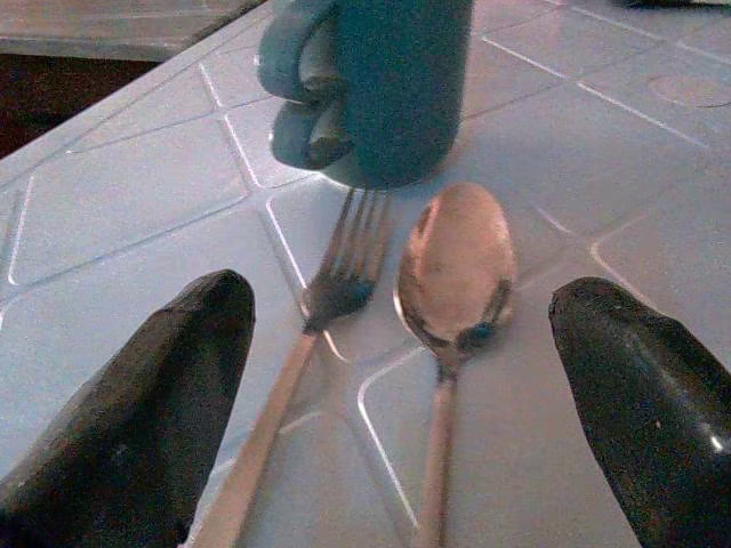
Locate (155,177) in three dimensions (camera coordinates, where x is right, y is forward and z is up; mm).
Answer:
(-102, 225, 44)

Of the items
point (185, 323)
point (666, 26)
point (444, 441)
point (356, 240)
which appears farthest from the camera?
point (666, 26)

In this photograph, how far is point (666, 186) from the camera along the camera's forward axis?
7.79 inches

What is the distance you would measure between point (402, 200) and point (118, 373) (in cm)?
14.8

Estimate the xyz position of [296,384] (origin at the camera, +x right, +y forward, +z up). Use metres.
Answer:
(-0.020, 0.134, -0.034)

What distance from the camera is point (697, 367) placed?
0.213ft

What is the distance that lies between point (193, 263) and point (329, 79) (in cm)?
8.5

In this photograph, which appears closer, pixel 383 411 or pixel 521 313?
pixel 383 411

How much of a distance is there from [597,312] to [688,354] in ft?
0.056

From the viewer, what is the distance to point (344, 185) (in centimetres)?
20.6

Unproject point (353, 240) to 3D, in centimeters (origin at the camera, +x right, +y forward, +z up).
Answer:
(-0.4, 18.0, 1.1)

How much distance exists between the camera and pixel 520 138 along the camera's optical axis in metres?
0.233

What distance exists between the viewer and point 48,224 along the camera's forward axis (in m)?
0.202

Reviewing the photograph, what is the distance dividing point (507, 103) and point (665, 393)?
23.2cm

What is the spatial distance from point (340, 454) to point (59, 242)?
153 millimetres

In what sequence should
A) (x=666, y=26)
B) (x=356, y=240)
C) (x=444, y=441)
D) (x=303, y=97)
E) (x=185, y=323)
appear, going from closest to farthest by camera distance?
(x=185, y=323)
(x=444, y=441)
(x=303, y=97)
(x=356, y=240)
(x=666, y=26)

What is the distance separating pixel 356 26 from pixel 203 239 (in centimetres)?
10.0

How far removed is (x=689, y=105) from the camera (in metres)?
0.251

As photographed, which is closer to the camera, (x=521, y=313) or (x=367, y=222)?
(x=521, y=313)

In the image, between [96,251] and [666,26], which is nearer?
[96,251]

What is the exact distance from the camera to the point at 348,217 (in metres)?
0.191

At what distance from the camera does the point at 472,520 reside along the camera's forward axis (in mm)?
104

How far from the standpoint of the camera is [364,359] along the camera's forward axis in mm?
139
